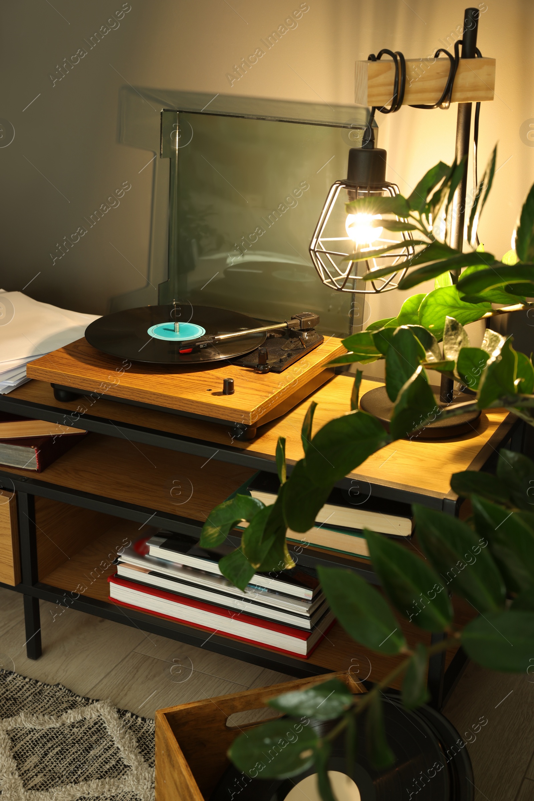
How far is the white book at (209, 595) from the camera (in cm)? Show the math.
Edges: (119, 576), (322, 615)
True span ≈ 35.7 cm
Span in the image = √((322 − 119)² + (615 − 576)²) = 207 px
Focal length ≈ 700 px
Distance = focal length × true span / span in the image = 700 × 35.7 / 207 = 120.7 cm
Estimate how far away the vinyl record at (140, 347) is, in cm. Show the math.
Edges: (84, 333), (264, 334)
True span ≈ 31.3 cm
Span in the image = √((264 − 84)² + (334 − 333)²) = 180 px
Distance = focal length × true span / span in the image = 700 × 31.3 / 180 = 121.7 cm
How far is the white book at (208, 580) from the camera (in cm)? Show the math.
Edges: (121, 559), (321, 602)
True span ≈ 35.2 cm
Span in the image = √((321 − 121)² + (602 − 559)²) = 205 px
Distance = focal length × true span / span in the image = 700 × 35.2 / 205 = 120.2 cm
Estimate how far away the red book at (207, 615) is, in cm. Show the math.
Edges: (110, 597), (323, 635)
True span ≈ 37.6 cm
Span in the image = √((323 − 110)² + (635 − 597)²) = 216 px
Distance = focal length × true span / span in the image = 700 × 37.6 / 216 = 121.9 cm
